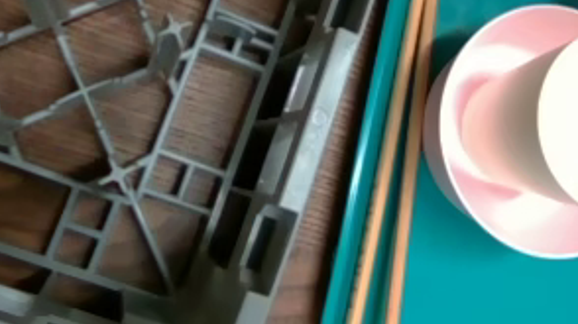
camera to the spot at pixel [168, 238] distance pls
Reply in plain English.
0.299 m.
Of the two, the spot at pixel [54, 252] and the spot at pixel [453, 30], which one is farther back? Reply in plain English.
The spot at pixel [453, 30] is the farther one.
Can you tell how far the spot at pixel [4, 163] is from the camera? Reply in plain English.
The camera is 0.285 m from the spot at pixel [4, 163].
i need the depth for the spot at pixel [514, 230]
Reply in plain English.
Approximately 0.307 m.
Checking: how far is the spot at pixel [26, 173] from my camera right now? Reply in plain English.
The camera is 0.288 m from the spot at pixel [26, 173].
Estimate the true distance between the spot at pixel [193, 138] and the spot at pixel [514, 230]. Reply in plain English.
I get 0.158 m.
In three-dimensional space, how far apart are the spot at pixel [4, 163] and the spot at pixel [453, 30]? Reply in plain English.
Straight line: 0.233 m.
Find the distance between the spot at pixel [193, 138] and the camera. Reply in plain English.
0.304 m or so.
